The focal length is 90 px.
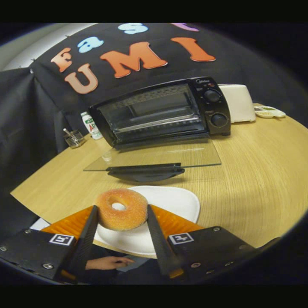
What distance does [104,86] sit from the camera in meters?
0.621

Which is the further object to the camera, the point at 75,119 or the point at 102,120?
the point at 75,119

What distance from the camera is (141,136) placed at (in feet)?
1.540

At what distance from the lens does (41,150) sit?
326mm

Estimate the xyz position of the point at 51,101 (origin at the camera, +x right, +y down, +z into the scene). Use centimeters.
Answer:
(-83.3, -52.2, 33.1)

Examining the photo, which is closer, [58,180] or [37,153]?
[58,180]

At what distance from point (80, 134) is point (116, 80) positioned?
2.020 ft

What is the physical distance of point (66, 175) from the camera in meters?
0.239

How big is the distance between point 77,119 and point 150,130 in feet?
2.315

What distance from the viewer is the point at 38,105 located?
236 mm

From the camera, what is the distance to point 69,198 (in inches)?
6.53

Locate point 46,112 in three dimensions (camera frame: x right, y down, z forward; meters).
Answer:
(-0.859, -0.406, 0.320)

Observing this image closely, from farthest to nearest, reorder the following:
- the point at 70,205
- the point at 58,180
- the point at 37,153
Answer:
the point at 37,153 → the point at 58,180 → the point at 70,205

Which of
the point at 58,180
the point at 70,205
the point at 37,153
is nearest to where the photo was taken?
the point at 70,205

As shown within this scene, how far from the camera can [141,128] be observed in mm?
449

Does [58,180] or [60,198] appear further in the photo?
[58,180]

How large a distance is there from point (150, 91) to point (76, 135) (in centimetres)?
55.5

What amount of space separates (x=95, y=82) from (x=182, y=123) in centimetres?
83.4

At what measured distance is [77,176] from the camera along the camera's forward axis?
24.8cm

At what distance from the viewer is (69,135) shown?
404mm

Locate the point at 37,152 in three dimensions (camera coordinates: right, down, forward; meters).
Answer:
(-0.921, -0.006, 0.291)

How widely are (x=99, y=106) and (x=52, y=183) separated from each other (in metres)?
0.432

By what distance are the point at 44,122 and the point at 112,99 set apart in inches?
27.93
